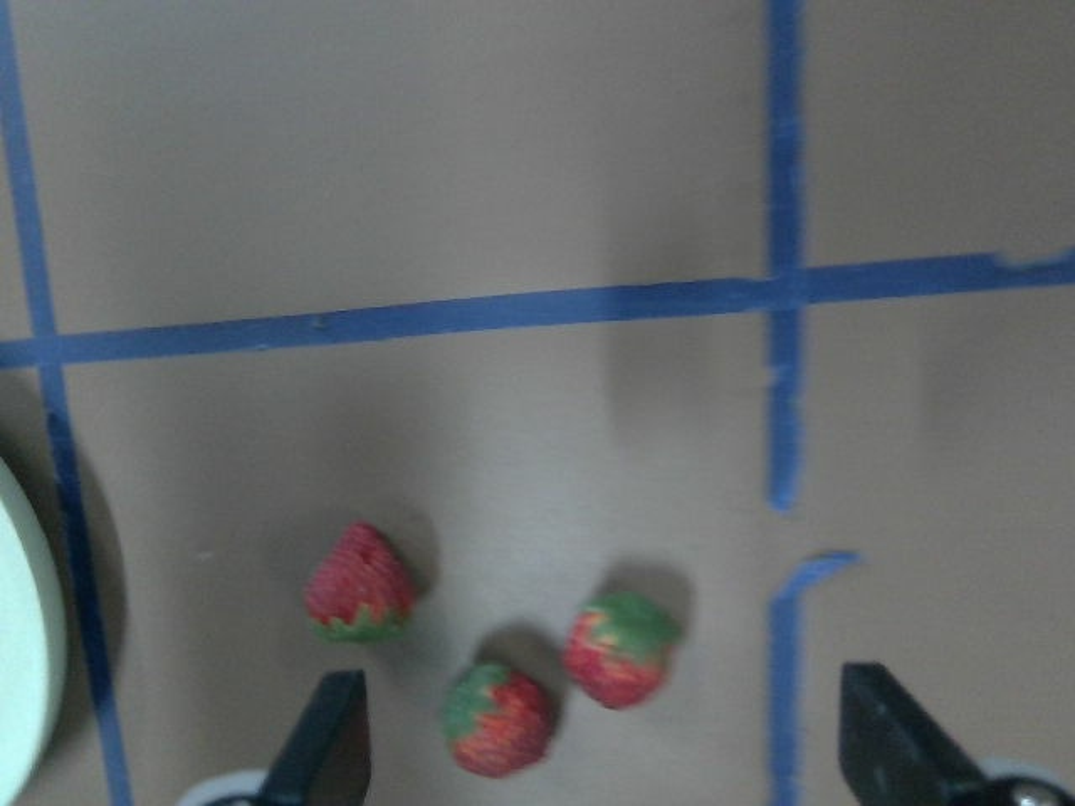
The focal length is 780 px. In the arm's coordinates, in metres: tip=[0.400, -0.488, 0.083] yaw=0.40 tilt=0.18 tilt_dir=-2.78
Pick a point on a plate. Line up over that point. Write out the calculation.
Plate: pixel (31, 603)
Spot straight below the gripper: (630, 566)
Offset right in the image ≈ -0.208 m
Offset up in the image ≈ -0.019 m
Image right, in the arm's axes = (cos(yaw), sin(yaw)) = (cos(0.40), sin(0.40)) = (0.921, 0.389)
Image up, in the arm's axes = (-sin(yaw), cos(yaw)) = (-0.389, 0.921)
Move = offset right * image right + offset up * image up = -0.208 * (0.921, 0.389) + (-0.019) * (-0.389, 0.921) = (-0.184, -0.098) m
New position = tip + move = (0.400, -0.488) + (-0.184, -0.098) = (0.216, -0.586) m
Distance to move = sqrt((-0.184)^2 + (-0.098)^2) = 0.208 m
Lined up before the move (within 0.02 m)? 0.208 >= 0.02, so no
